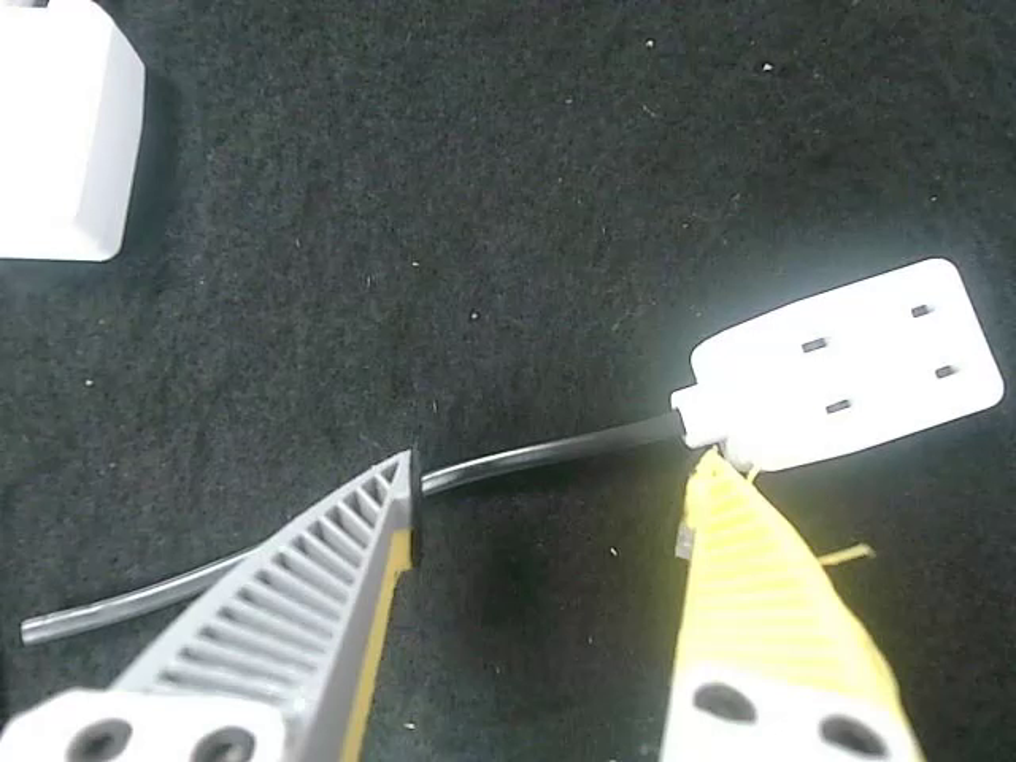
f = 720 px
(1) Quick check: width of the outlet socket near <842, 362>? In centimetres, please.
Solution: around 3.0 centimetres
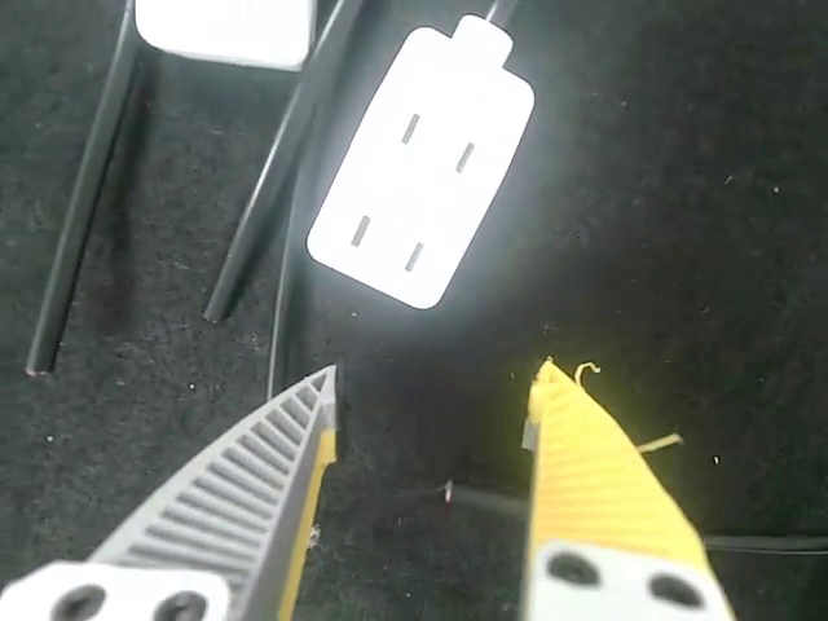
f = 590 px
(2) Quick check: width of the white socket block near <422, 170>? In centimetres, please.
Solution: around 2.9 centimetres
